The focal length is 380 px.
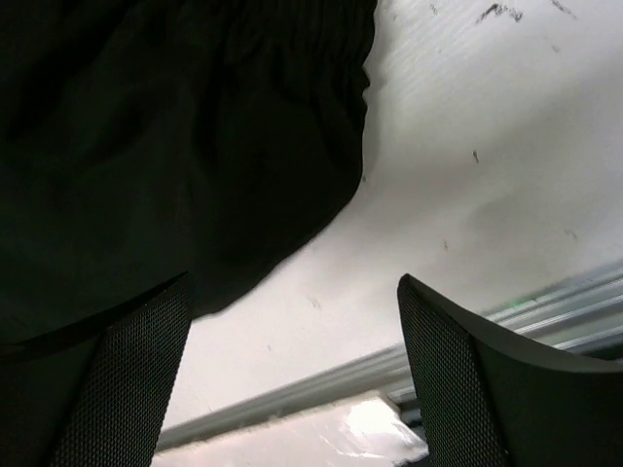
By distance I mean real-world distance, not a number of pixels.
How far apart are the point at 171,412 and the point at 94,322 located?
1.179ft

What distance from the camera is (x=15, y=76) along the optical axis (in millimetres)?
182

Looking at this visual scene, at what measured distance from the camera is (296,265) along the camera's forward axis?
230 mm

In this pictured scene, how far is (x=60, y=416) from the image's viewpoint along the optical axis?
0.071m

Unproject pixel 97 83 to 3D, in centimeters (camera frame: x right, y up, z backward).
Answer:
(-10.2, 7.4, -17.9)

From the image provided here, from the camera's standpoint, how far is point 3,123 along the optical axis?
0.647ft

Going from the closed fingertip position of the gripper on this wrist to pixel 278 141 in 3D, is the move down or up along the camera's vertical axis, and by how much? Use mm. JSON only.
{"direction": "up", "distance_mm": 61}

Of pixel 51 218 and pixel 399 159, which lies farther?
pixel 51 218

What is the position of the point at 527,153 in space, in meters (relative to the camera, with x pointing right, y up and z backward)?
(0.091, 0.036, -0.159)

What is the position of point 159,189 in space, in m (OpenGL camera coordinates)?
(-0.080, 0.026, -0.200)

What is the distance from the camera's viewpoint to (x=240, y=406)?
355 mm

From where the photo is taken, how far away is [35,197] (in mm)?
220

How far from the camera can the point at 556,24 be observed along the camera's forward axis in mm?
132

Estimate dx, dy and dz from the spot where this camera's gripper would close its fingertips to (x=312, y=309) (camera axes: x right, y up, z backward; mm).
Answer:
(7, -30, -100)

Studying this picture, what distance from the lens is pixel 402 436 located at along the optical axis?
0.303 m

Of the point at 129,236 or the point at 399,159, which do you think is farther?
the point at 129,236

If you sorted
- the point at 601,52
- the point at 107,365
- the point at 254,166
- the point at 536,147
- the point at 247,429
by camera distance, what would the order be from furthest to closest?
the point at 247,429
the point at 254,166
the point at 536,147
the point at 601,52
the point at 107,365

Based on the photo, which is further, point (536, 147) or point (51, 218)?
point (51, 218)

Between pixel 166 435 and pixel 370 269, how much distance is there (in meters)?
0.375

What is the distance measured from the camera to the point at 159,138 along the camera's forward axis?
0.608 feet

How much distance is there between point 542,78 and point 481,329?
0.351 feet

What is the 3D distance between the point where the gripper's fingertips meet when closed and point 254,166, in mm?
64

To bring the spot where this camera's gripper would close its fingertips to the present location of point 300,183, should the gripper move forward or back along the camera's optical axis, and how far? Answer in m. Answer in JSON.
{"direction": "forward", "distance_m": 0.034}

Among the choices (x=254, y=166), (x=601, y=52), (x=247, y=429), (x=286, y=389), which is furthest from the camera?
(x=247, y=429)

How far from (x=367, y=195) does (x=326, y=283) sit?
68mm

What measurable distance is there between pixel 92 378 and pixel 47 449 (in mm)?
15

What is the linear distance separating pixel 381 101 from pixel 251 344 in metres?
0.204
